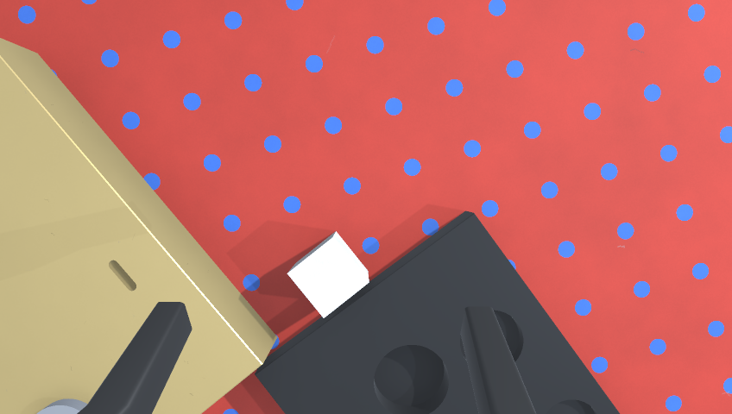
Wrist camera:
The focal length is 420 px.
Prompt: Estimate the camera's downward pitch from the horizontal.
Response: about 87°

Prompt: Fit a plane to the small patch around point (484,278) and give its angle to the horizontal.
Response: about 0°

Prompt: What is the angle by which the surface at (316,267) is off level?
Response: about 0°

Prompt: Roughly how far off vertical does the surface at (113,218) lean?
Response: about 90°

